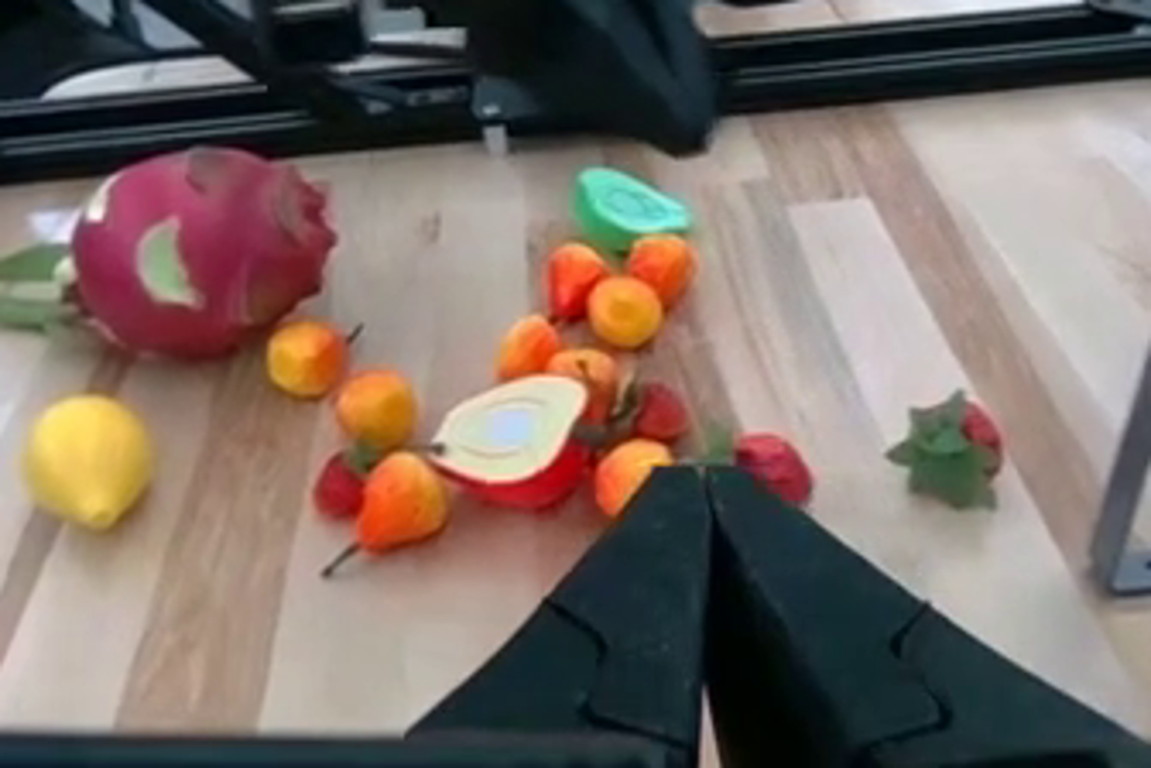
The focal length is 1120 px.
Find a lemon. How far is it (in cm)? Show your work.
Location: (90, 450)
Edge pixels: (59, 517), (115, 403)
Apparent size = √((115 − 59)² + (517 − 403)²) = 127 px
True size ≈ 4.4 cm
Depth = focal length × true size / apparent size = 1120 × 4.4 / 127 = 38.8 cm
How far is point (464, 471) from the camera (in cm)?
38.9
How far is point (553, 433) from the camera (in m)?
0.391
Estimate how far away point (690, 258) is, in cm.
50.2
